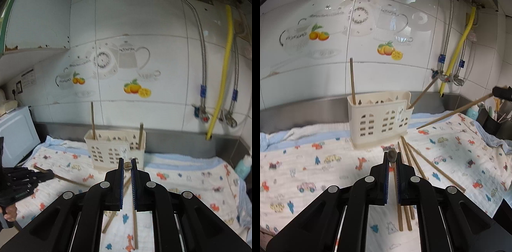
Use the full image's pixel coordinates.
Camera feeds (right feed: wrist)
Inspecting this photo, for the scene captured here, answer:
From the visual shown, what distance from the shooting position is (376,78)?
0.398 m

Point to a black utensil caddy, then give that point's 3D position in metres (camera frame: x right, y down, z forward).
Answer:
(492, 122), at (0.544, -0.018, 0.429)

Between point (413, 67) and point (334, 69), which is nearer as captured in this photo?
point (334, 69)

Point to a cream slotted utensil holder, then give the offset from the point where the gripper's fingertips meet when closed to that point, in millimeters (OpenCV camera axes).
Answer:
(380, 120), offset (-22, -48, 179)

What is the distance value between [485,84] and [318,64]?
2.528 ft

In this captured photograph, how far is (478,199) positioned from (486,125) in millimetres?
448

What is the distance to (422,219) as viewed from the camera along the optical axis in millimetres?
45

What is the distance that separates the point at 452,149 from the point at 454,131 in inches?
5.16

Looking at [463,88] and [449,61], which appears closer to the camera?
[449,61]

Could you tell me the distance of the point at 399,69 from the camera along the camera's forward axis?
0.411m

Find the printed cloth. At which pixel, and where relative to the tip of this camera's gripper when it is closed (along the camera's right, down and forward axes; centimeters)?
[314,170], offset (-19.3, 8.0, 12.1)

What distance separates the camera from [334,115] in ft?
1.246

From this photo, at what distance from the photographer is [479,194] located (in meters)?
0.219

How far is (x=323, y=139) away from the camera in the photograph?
346 millimetres

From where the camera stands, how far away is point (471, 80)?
1.740 feet

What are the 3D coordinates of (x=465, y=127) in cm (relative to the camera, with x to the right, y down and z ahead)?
(39.9, 0.9, 51.0)

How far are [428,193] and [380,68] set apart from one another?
0.402 metres

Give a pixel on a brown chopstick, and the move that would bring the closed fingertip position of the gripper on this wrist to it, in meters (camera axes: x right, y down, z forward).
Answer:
[398,213], offset (0.016, 0.148, 0.069)

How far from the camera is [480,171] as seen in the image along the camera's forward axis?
0.947 ft

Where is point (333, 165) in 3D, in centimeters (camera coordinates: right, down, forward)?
(-13.7, 10.3, 27.8)
